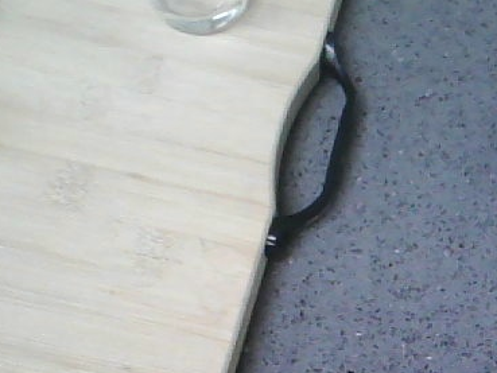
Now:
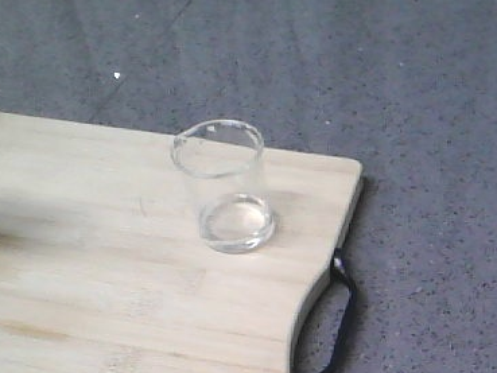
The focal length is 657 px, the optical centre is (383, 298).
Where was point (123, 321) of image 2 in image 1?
[63, 127]
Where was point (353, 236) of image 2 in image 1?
[349, 11]
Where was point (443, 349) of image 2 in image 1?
[455, 174]
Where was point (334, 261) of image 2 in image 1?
[326, 51]
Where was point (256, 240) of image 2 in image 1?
[225, 15]
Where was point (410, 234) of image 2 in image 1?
[420, 13]
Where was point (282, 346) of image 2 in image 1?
[264, 170]
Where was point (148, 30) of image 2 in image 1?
out of view
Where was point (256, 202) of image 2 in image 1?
out of view
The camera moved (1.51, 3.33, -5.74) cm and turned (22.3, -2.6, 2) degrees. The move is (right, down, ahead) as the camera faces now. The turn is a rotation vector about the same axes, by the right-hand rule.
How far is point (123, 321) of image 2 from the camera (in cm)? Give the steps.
Match in image 1: (63, 127)
Lens distortion: small
Corrected for the turn = (63, 127) rotated by (-22.3, 2.6, -2) degrees = (104, 398)
Parallax in y = 398 - 321 = 77 px
Pixels from centre = 398 - 298 = 100 px
Depth = (focal length × move down - pixels from centre × move ahead) / parallax = (657 × 3.33 - 100 × (-5.74)) / 77 = (2187.81 - (-574)) / 77 = 2761.81 / 77 = 35.9 cm
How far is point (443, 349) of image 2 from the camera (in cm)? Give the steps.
Match in image 1: (455, 174)
Lens distortion: small
Corrected for the turn = (455, 174) rotated by (-22.3, 2.6, -2) degrees = (486, 430)
Parallax in y = 430 - 349 = 81 px
Pixels from centre = 430 - 298 = 132 px
Depth = (focal length × move down - pixels from centre × move ahead) / parallax = (657 × 3.33 - 132 × (-5.74)) / 81 = (2187.81 - (-757.68)) / 81 = 2945.49 / 81 = 36.4 cm
